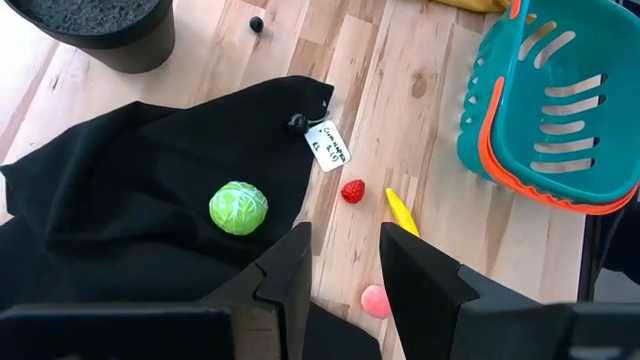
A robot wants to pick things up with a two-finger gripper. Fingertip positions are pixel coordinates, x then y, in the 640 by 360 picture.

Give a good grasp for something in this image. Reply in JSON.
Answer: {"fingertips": [[352, 312], [388, 298]]}

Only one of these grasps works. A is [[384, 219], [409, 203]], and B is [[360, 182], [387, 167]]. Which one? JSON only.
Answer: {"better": "A", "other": "misses"}

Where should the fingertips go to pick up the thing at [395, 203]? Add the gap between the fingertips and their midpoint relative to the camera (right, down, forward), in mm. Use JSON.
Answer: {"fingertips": [[382, 217], [408, 200]], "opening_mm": 36, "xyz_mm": [81, 29, 357]}

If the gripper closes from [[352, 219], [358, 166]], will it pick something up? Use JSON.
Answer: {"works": true}

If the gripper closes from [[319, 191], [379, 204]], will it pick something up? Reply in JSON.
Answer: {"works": true}

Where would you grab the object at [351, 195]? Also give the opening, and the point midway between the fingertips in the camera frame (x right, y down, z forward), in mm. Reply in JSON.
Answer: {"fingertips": [[339, 176], [366, 207]], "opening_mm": 44, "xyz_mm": [33, 10, 350]}

